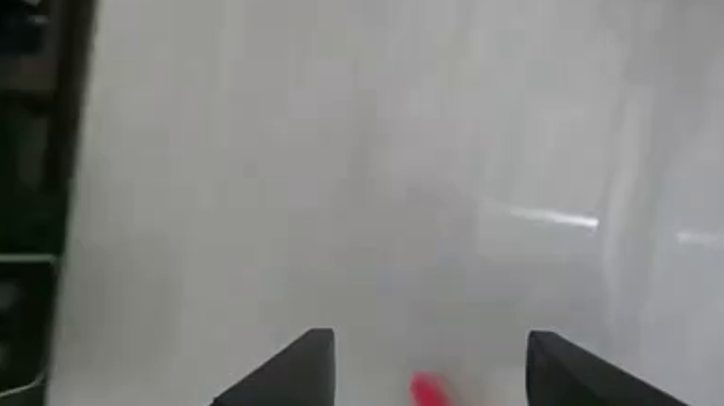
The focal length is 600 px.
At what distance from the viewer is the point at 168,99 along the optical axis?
0.626 ft

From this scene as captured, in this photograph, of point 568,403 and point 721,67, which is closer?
point 568,403

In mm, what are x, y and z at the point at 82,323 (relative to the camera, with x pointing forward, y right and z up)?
(188, -87, -38)

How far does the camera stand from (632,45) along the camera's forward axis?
0.177 meters

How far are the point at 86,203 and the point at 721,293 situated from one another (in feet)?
0.634

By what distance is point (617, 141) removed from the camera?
0.176m

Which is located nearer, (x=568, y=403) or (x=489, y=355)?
(x=568, y=403)

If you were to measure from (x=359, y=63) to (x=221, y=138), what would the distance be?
4.8 cm

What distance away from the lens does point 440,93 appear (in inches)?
7.17

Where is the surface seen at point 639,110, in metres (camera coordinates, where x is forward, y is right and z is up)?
(0.176, 0.081, 0.027)

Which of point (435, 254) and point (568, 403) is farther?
point (435, 254)

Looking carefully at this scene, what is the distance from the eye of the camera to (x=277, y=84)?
0.615 ft

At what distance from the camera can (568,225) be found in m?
0.175

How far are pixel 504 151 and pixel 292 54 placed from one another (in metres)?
0.070

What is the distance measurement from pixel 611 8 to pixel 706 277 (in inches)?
3.28

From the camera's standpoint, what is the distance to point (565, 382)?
0.086m

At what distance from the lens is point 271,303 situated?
183mm

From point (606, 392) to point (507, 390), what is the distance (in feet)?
0.332

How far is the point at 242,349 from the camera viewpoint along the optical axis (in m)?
0.183

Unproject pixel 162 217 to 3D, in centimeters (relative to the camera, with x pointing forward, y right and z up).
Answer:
(18.7, -6.1, -0.5)

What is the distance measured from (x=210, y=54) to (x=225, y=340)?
88 millimetres
